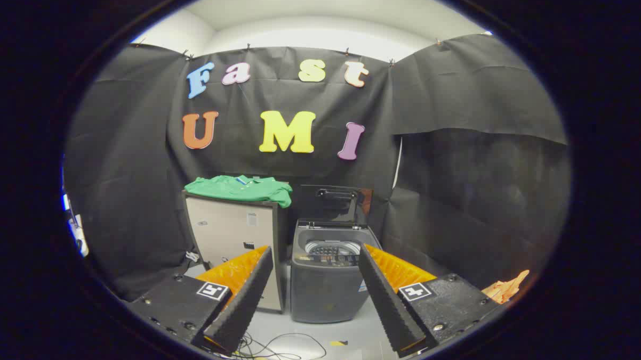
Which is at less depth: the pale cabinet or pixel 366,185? pale cabinet
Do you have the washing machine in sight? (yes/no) Yes
